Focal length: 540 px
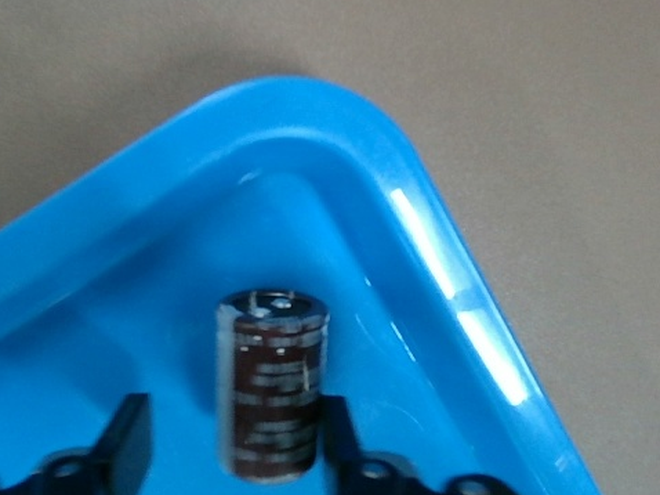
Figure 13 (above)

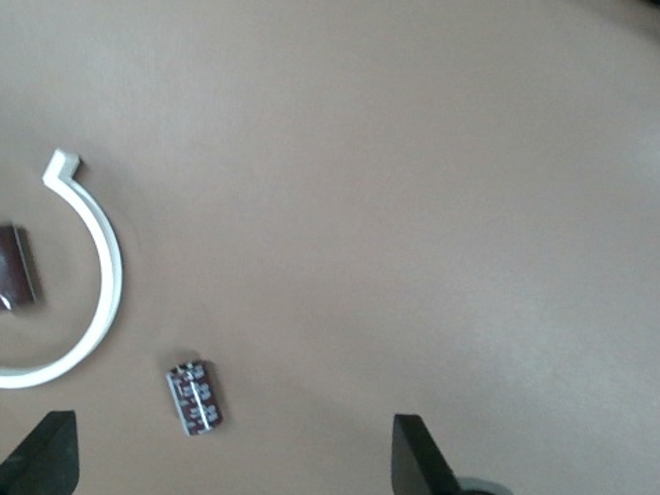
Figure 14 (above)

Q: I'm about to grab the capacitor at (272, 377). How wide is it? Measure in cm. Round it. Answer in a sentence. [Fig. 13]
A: To grasp the capacitor at (272, 377), the gripper must open about 3 cm.
